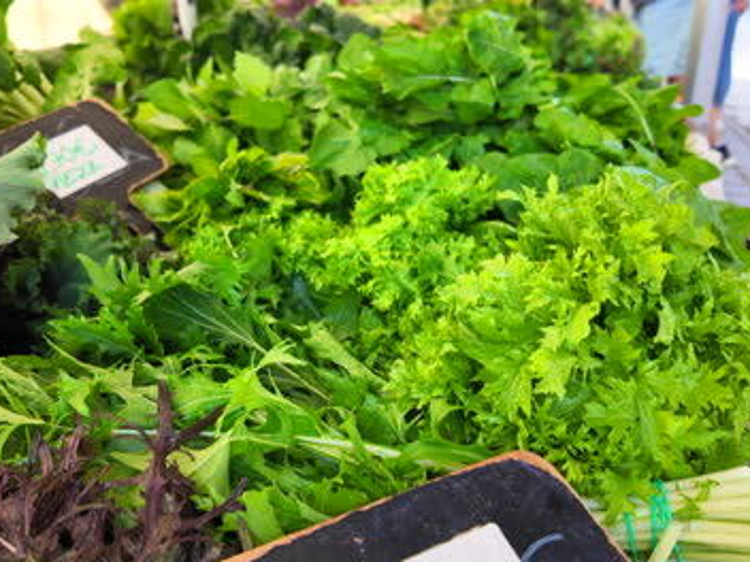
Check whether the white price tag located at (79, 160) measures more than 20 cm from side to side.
No.
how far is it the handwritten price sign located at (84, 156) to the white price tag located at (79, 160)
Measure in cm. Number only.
0.7
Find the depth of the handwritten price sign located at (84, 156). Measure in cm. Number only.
93.5
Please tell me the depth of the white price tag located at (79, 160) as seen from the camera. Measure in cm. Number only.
93.1
